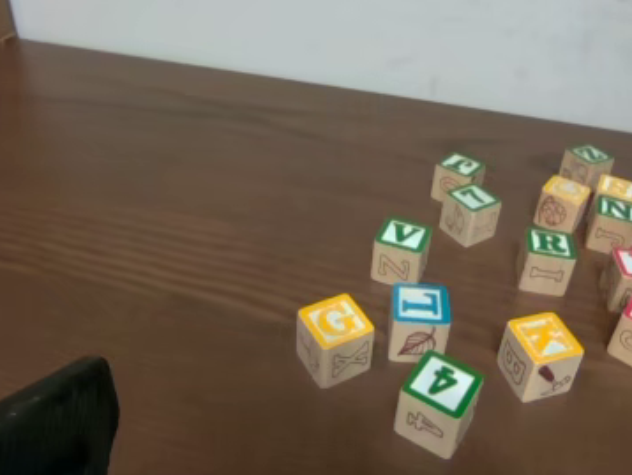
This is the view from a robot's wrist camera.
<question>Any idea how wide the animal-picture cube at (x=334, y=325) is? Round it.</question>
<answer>0.04 meters.</answer>
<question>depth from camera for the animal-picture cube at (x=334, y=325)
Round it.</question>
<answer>0.29 meters.</answer>
